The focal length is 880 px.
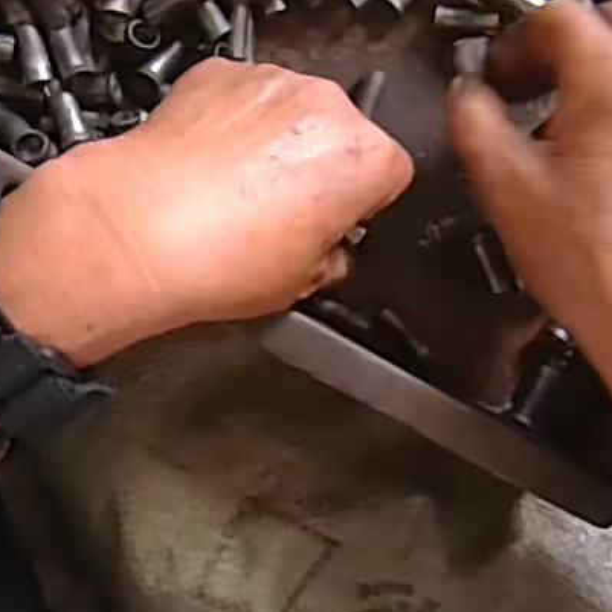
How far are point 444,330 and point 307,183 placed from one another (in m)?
0.126

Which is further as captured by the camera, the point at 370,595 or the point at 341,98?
the point at 370,595

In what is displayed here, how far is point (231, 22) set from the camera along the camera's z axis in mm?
318

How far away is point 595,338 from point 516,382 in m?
0.098

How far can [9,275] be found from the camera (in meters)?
0.227

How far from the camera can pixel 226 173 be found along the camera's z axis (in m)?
0.245

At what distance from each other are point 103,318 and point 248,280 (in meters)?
0.043

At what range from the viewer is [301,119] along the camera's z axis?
10.34 inches

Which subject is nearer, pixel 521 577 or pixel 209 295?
pixel 209 295

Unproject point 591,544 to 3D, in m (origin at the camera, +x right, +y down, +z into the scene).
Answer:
(0.112, 0.093, 0.363)

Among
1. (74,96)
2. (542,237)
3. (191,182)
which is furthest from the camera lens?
(74,96)

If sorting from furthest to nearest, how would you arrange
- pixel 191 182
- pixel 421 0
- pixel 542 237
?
pixel 421 0, pixel 542 237, pixel 191 182

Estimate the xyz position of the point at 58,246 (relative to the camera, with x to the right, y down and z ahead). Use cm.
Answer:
(-6.5, -1.6, 22.7)

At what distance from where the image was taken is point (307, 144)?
25.9 cm

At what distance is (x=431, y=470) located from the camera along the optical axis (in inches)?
15.06

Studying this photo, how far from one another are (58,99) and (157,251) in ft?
0.326

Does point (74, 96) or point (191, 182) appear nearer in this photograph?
point (191, 182)

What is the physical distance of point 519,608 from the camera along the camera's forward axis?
0.359 m

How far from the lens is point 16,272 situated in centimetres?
22.7

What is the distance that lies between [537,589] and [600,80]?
0.668 ft

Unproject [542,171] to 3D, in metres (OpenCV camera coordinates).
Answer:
(0.072, -0.041, 0.266)

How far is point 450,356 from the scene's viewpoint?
0.360 meters

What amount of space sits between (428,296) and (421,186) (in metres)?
0.044
